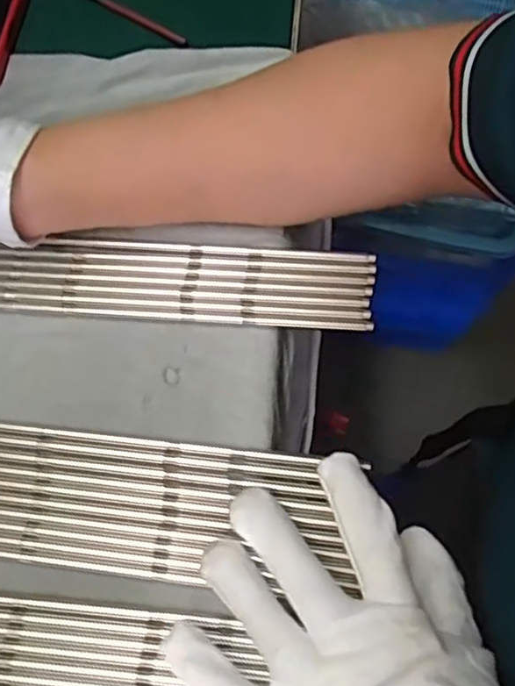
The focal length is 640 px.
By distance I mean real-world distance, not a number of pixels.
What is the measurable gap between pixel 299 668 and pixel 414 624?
4.8cm

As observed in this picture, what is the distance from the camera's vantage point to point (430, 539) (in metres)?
0.304

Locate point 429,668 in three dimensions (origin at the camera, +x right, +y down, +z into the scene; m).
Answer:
(0.063, 0.120, 0.236)

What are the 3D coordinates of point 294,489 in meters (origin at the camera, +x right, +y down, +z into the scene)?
(0.016, 0.067, 0.291)

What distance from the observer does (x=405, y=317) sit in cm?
95.6

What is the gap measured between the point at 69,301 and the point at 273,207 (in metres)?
0.112

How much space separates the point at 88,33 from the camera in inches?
14.57

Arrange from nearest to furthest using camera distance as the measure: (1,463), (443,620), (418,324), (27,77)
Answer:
(443,620)
(1,463)
(27,77)
(418,324)

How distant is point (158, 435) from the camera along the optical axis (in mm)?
304

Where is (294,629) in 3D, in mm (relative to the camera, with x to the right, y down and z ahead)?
(14, 116, 258)

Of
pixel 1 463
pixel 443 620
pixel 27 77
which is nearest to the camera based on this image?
pixel 443 620

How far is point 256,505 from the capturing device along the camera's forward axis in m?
0.277

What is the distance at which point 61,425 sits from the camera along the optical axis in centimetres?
30.6

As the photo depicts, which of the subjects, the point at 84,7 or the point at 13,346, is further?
the point at 84,7

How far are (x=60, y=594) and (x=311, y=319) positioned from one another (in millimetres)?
172

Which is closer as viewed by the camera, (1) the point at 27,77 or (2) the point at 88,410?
(2) the point at 88,410

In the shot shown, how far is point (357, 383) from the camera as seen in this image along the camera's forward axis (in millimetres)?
1089

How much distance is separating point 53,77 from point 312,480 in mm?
262

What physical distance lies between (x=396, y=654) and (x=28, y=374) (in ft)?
0.680

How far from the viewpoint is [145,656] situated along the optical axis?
27.3 centimetres

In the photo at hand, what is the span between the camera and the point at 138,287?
0.323m

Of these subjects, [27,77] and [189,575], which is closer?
[189,575]

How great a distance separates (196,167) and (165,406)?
0.113 metres
